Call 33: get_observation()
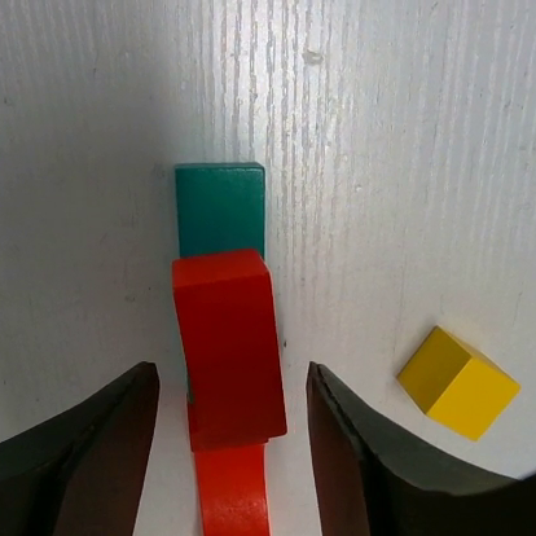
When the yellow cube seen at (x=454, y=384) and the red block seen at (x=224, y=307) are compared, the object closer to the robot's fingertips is the red block.
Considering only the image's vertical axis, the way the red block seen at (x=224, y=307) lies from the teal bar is down.
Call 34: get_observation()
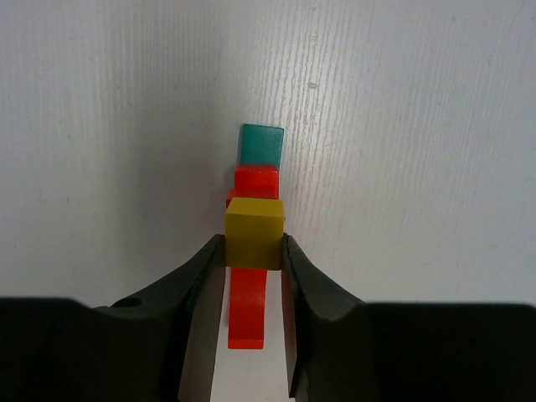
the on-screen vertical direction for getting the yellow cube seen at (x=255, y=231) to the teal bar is up
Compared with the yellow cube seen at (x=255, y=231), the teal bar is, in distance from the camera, farther.
